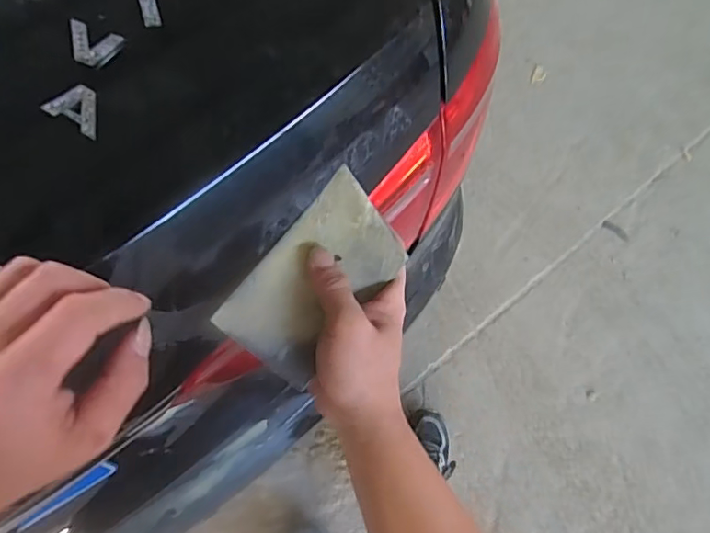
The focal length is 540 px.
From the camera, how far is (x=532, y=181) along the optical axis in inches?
55.74

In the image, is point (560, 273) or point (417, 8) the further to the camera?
point (560, 273)

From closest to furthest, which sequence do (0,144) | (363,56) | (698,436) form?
(0,144), (363,56), (698,436)

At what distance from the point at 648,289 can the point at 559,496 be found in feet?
1.820

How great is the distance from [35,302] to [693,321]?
58.10 inches

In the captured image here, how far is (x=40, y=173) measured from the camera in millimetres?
281

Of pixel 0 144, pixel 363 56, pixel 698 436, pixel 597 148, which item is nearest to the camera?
pixel 0 144

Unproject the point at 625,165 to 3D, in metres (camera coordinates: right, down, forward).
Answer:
(0.723, -0.269, 1.430)

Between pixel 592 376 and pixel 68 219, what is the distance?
4.172 ft

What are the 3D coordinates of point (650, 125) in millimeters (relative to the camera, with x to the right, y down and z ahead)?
(805, -384, 1459)

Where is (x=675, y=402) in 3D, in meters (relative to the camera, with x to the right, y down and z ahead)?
(0.769, 0.325, 1.285)

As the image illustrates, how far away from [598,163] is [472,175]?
1.140 feet

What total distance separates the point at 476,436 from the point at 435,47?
3.453 feet

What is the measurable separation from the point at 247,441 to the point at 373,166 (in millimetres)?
399

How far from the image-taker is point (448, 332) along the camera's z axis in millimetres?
1310

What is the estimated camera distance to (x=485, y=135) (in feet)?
4.645

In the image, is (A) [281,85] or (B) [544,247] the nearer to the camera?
(A) [281,85]

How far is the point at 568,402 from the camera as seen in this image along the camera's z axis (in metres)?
1.277

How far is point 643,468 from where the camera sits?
48.74 inches

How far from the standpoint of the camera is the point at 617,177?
4.652 ft

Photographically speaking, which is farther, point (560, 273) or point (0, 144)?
point (560, 273)

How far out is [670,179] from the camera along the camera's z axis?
1.422m

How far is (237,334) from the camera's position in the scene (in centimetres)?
33.5
